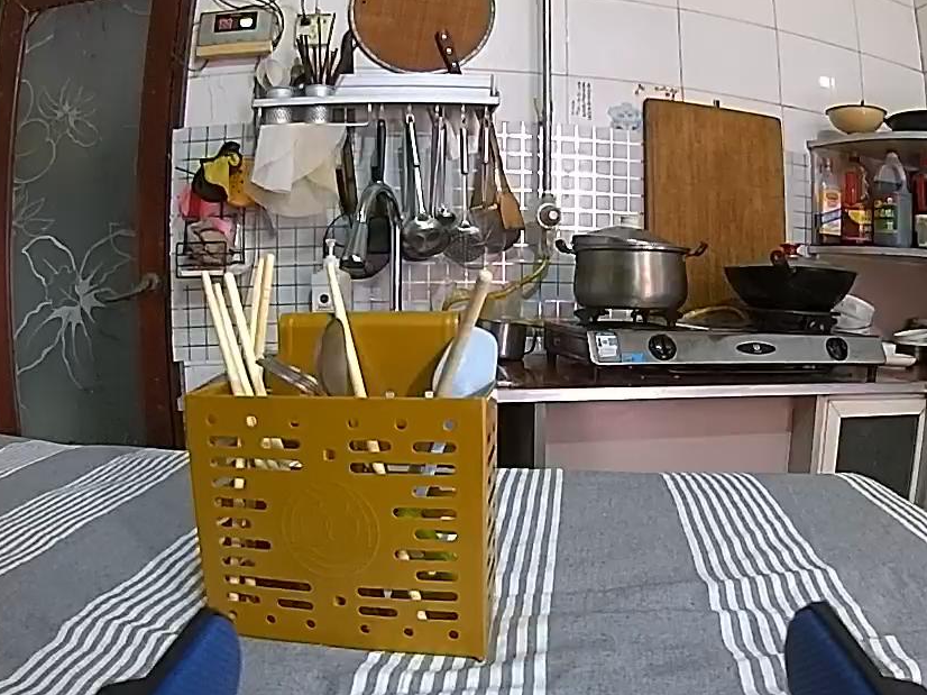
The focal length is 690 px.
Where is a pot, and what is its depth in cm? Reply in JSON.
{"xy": [627, 267], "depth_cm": 134.0}
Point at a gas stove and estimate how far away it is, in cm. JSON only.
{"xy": [608, 344], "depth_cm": 123.6}
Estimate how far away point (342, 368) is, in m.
0.350
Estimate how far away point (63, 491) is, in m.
0.512
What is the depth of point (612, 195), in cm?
168.8
